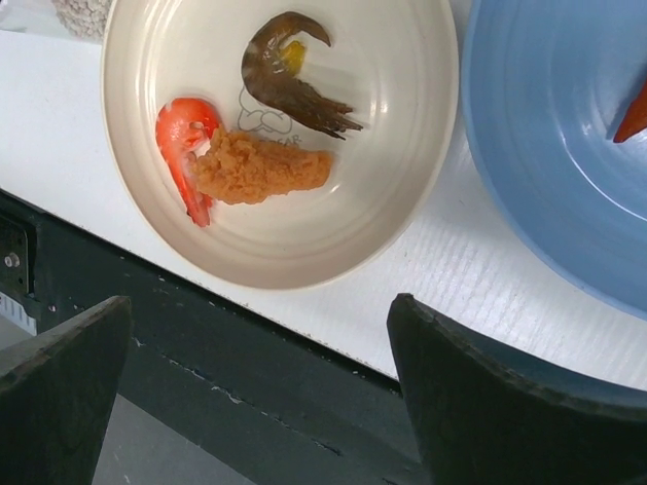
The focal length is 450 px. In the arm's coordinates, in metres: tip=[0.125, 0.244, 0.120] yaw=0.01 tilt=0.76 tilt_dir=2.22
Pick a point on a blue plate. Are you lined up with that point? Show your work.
Blue plate: at (595, 197)
Spot straight below the gripper: (352, 239)
Gap right in the picture ≈ 0.097 m
Gap up in the picture ≈ 0.029 m
Picture right, in the arm's axes = (cos(yaw), sin(yaw)) = (cos(0.01), sin(0.01)) = (1.000, 0.010)
Picture up, in the arm's axes = (-sin(yaw), cos(yaw)) = (-0.010, 1.000)
Move = gap right · picture right + gap up · picture up = 0.097 · (1.000, 0.010) + 0.029 · (-0.010, 1.000) = (0.097, 0.030) m
Goal = tip + move = (0.125, 0.244) + (0.097, 0.030) = (0.222, 0.274) m
Distance to move = √(0.097² + 0.030²) = 0.102 m
Lined up (within 0.02 m)? 0.102 ≥ 0.02, so no
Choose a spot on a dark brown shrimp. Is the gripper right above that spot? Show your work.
Dark brown shrimp: at (274, 86)
Spot straight below the gripper: (352, 239)
Gap right in the picture ≈ -0.045 m
Gap up in the picture ≈ 0.074 m
Picture right, in the arm's axes = (cos(yaw), sin(yaw)) = (cos(0.01), sin(0.01)) = (1.000, 0.010)
Picture up, in the arm's axes = (-sin(yaw), cos(yaw)) = (-0.010, 1.000)
Move = gap right · picture right + gap up · picture up = -0.045 · (1.000, 0.010) + 0.074 · (-0.010, 1.000) = (-0.046, 0.074) m
Goal = tip + move = (0.125, 0.244) + (-0.046, 0.074) = (0.079, 0.318) m
Distance to move = √((-0.046)² + 0.074²) = 0.087 m
Lined up (within 0.02 m)? 0.087 ≥ 0.02, so no
